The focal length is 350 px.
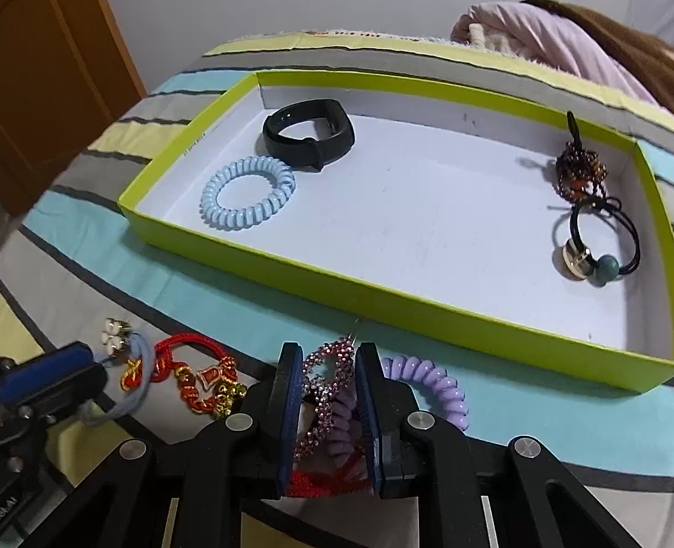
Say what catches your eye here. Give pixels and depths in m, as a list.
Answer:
- striped bed cover (585, 431): 0.106 m
- lime-green cardboard tray (388, 292): 0.115 m
- pink rhinestone clip (326, 397): 0.127 m

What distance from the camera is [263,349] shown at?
144 mm

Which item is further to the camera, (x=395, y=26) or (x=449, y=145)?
(x=395, y=26)

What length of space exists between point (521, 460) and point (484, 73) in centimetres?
31.1

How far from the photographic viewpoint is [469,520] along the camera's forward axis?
4.8 cm

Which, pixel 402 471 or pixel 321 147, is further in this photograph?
pixel 321 147

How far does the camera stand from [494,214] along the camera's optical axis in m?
0.17

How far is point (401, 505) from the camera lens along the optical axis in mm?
104

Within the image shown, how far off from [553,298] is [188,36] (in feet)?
4.48

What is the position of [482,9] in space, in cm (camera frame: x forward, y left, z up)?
(46.3, -27.3, 48.1)

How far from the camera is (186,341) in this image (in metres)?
0.15

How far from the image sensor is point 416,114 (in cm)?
21.3

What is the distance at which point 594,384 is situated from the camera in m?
0.12

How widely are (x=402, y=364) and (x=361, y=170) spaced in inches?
4.51

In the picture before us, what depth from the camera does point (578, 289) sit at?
0.455 ft

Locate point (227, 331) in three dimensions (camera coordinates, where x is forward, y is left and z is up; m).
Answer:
(0.151, 0.049, -0.026)

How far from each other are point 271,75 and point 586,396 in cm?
27.7
